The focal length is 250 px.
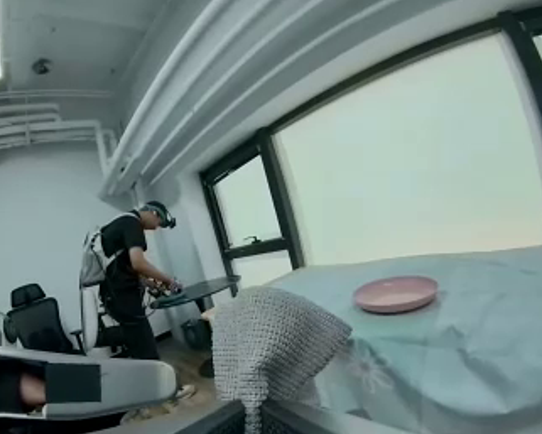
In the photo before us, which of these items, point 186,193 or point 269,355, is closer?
point 269,355

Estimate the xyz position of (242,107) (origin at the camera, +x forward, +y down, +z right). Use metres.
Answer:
(1.729, -0.751, -0.186)

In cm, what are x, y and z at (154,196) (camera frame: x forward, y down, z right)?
(286.4, -27.4, -135.3)

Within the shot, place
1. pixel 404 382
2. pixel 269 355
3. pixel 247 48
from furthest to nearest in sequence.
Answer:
pixel 247 48
pixel 404 382
pixel 269 355

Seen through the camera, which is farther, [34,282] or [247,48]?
[34,282]

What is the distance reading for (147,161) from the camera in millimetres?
2385

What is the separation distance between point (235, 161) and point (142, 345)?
165.4 centimetres

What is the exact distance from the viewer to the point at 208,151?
6.895 feet

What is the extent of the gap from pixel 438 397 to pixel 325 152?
5.120ft

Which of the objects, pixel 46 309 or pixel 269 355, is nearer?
pixel 269 355

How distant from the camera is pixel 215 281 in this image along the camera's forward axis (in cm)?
213.9

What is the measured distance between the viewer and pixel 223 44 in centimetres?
124.7

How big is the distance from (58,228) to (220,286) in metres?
2.006

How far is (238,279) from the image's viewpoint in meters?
1.950

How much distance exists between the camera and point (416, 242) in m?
1.379

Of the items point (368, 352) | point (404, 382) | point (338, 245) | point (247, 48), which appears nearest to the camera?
point (404, 382)

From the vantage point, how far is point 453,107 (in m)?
1.168

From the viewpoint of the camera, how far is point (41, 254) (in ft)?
6.776

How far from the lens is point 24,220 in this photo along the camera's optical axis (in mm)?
2021

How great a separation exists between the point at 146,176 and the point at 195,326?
1764mm

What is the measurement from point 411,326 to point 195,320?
7.724ft

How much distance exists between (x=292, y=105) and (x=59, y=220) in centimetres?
258.5

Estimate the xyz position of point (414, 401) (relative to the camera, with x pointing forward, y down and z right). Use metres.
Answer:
(0.409, 0.368, 0.314)
